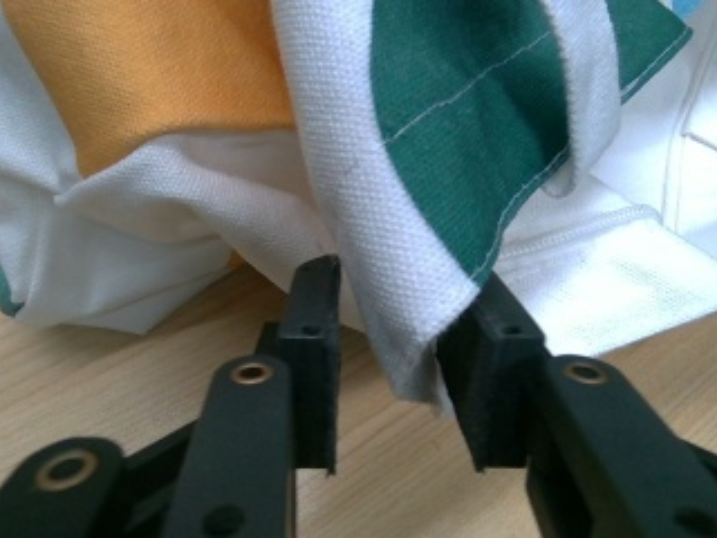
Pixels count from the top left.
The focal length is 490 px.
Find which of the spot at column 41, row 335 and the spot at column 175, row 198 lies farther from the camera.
Probably the spot at column 41, row 335.
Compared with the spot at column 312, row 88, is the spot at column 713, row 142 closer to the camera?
No
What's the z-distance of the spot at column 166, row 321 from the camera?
It's roughly 18.1 cm from the lens.
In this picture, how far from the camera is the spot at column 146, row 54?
The camera is 9.3 cm from the spot at column 146, row 54.
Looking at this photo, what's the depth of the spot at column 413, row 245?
7.8 cm.
